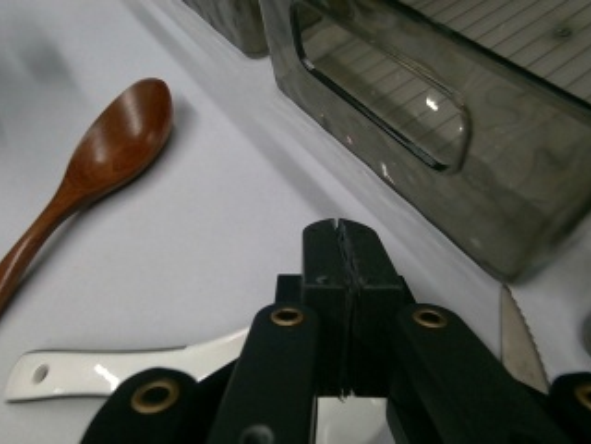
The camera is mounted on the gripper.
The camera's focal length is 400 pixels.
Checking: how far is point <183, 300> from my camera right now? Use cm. About 15.2 centimetres from the camera.
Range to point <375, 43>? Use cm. Roughly 11.9 centimetres from the viewpoint.
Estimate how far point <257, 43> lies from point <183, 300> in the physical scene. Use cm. My estimate is 14.4 centimetres.
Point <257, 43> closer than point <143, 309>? no
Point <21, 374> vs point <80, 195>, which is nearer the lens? Point <21, 374> is in front.
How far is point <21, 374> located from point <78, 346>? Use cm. About 1.9 centimetres.
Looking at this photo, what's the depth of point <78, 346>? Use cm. It's about 14.8 centimetres away.
